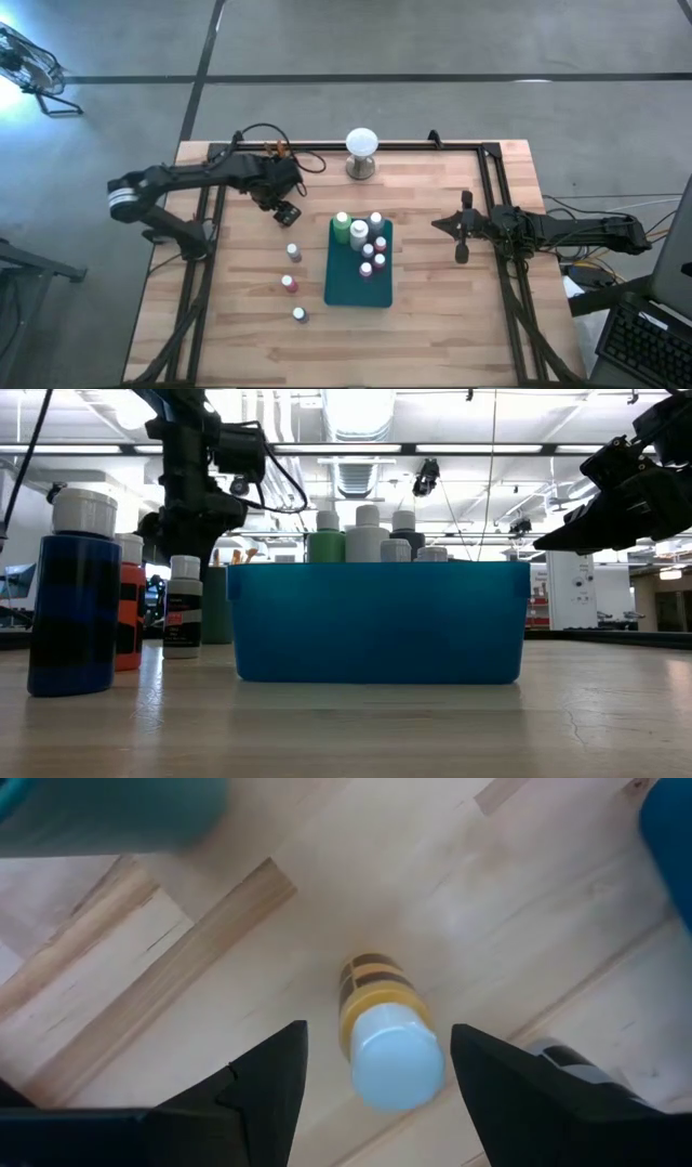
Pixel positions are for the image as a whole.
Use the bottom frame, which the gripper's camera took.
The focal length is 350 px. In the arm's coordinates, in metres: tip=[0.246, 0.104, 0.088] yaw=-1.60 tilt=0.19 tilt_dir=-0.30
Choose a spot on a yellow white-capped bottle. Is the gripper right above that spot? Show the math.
Yellow white-capped bottle: at (386, 1032)
Going straight down, the gripper lands at: (381, 1037)
Error right in the image ≈ -0.001 m
Error up in the image ≈ 0.006 m
Image right, in the arm's axes = (cos(yaw), sin(yaw)) = (cos(-1.60), sin(-1.60)) = (-0.029, -1.000)
Image up, in the arm's axes = (-sin(yaw), cos(yaw)) = (1.000, -0.029)
Move = error right · image right + error up · image up = -0.001 · (-0.029, -1.000) + 0.006 · (1.000, -0.029) = (0.006, 0.001) m
New position = tip + move = (0.246, 0.104) + (0.006, 0.001) = (0.252, 0.105) m
Length of the move = √(0.006² + 0.001²) = 0.006 m
Lined up (within 0.02 m)? 0.006 < 0.02, so yes
